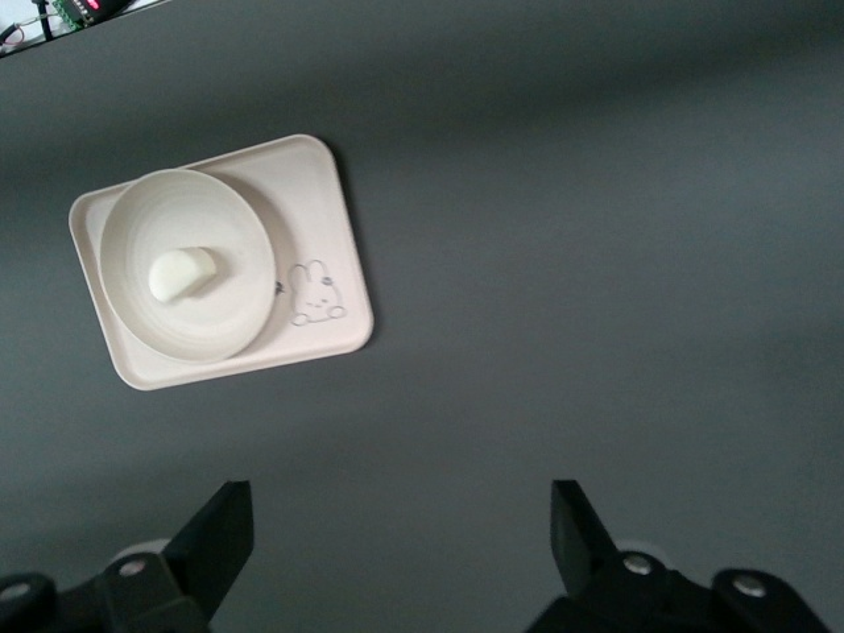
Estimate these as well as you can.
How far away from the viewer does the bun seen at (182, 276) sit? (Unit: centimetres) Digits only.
49.2
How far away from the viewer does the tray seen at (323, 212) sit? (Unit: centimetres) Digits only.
50.2
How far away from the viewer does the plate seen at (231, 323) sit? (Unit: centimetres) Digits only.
53.9
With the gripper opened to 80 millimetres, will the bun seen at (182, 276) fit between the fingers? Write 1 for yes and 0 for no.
1
